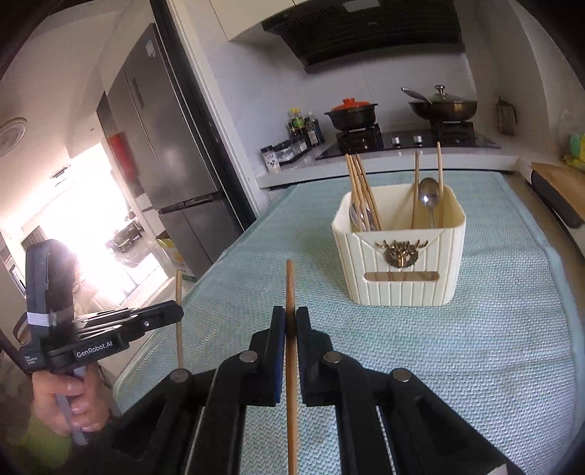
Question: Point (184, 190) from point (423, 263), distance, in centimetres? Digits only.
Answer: 123.1

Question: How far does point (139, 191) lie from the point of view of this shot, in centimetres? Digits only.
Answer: 203.0

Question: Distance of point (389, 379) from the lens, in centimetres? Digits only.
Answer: 6.0

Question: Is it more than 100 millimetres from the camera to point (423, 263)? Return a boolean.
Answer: True

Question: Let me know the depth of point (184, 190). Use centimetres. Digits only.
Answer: 113.4

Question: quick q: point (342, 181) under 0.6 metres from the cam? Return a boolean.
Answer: False

